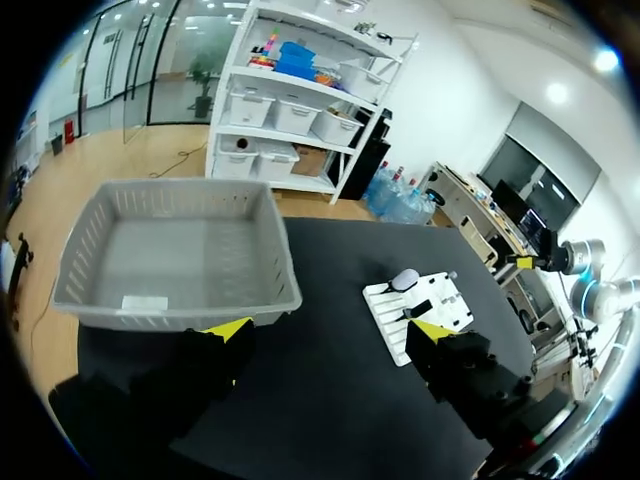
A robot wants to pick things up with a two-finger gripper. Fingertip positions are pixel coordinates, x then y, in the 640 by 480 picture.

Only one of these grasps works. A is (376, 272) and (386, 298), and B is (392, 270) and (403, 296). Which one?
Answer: B

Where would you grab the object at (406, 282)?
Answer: [[397, 271], [408, 295]]

